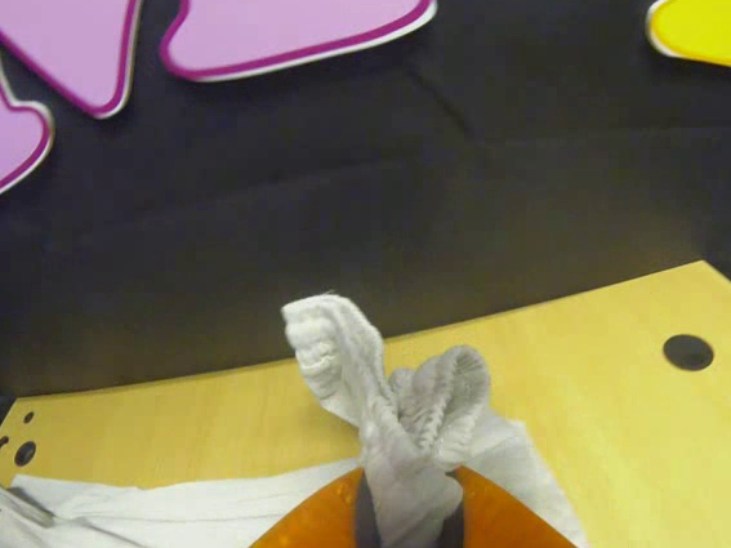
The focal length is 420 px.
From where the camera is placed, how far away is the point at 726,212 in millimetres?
334

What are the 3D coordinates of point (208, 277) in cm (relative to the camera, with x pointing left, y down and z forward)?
(13.2, 0.3, 32.8)

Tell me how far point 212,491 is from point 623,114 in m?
0.500

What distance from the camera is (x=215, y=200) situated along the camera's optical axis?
276 mm

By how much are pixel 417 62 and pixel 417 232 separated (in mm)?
150

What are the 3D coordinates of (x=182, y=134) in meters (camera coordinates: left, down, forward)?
(0.120, -0.102, 0.235)

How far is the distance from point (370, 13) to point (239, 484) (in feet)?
1.366

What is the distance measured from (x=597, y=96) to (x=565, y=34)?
0.199 ft

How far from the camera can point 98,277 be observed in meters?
0.307

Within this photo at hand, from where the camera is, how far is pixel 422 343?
42.4cm

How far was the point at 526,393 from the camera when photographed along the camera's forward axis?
34.0 cm

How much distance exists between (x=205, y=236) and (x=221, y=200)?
3.9 centimetres

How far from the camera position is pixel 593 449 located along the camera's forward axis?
0.269m

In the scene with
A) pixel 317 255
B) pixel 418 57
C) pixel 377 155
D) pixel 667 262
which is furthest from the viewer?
pixel 667 262

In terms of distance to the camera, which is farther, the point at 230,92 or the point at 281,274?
the point at 281,274

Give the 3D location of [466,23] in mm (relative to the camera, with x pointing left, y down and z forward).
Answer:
(-55, -171, 199)

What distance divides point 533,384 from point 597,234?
174 mm

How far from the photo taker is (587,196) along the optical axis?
308mm

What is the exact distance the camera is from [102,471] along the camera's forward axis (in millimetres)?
353

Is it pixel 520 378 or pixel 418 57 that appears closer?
pixel 418 57

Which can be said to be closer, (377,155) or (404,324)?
(377,155)

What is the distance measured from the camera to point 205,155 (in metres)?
0.249

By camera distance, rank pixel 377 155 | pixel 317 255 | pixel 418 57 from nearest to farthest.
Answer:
pixel 418 57 → pixel 377 155 → pixel 317 255
